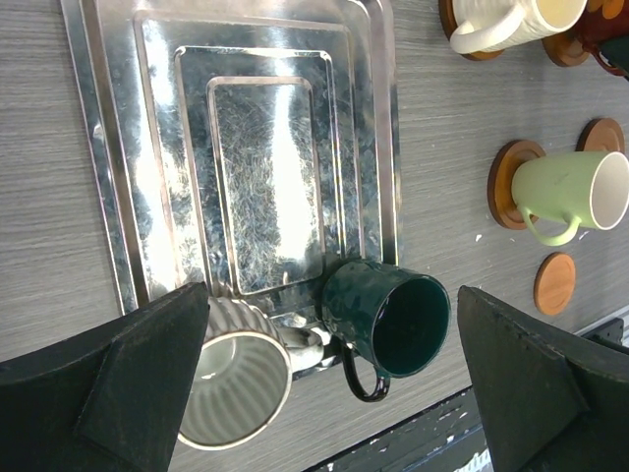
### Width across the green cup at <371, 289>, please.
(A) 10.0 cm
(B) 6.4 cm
(A)

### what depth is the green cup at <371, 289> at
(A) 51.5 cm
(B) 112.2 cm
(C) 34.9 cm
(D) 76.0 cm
(C)

